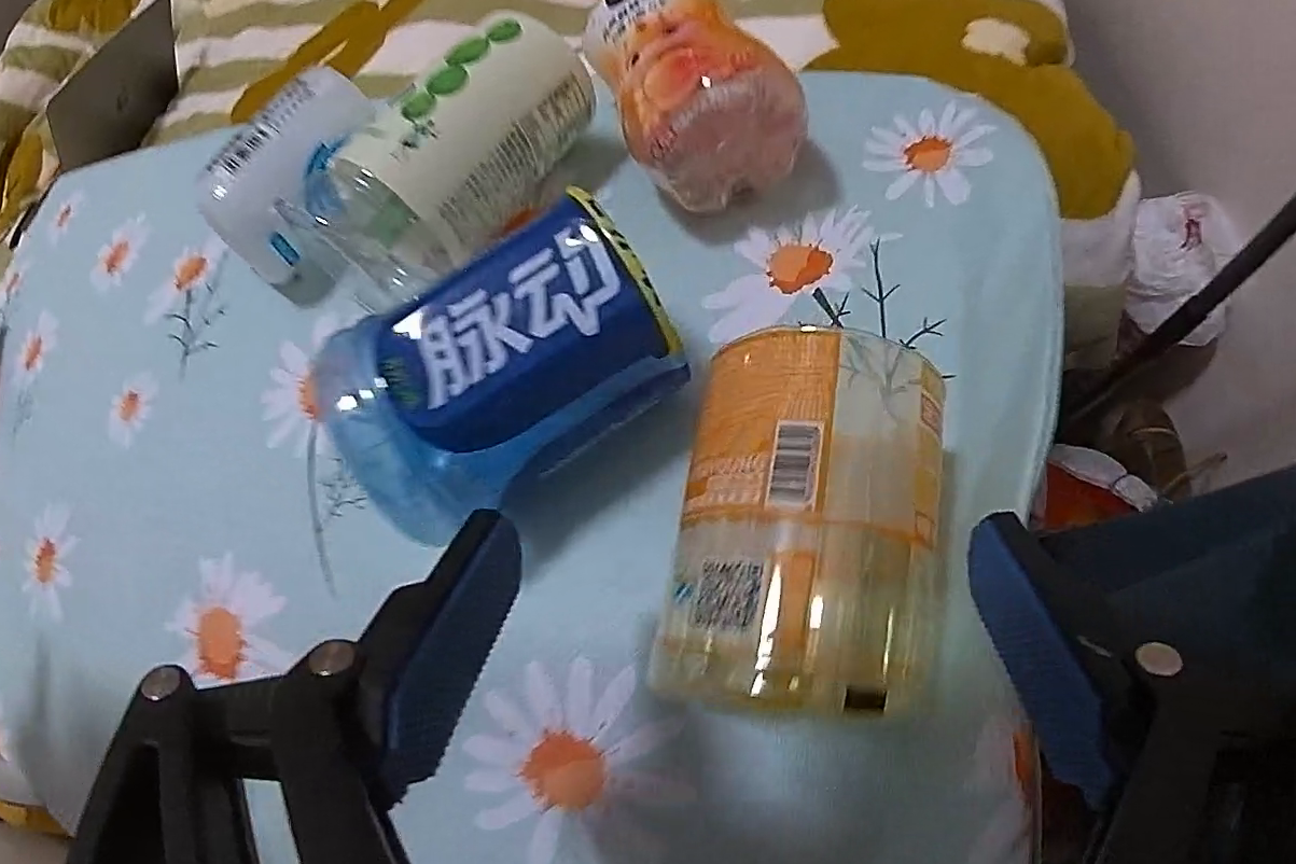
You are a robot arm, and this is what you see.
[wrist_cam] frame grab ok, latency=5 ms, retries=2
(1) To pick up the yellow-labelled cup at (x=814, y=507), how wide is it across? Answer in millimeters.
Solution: I'd say 55 mm.
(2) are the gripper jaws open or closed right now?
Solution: The gripper jaws are open.
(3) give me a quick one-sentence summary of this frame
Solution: An open black-and-blue gripper faces several plastic bottles and containers on a light blue, daisy-patterned surface.
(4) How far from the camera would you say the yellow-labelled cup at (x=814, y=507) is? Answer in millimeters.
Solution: The camera is 122 mm from the yellow-labelled cup at (x=814, y=507).
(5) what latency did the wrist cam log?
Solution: The logged latency is 5 ms.
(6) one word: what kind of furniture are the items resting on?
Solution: Table
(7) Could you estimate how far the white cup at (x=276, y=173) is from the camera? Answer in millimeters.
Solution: Around 194 mm.
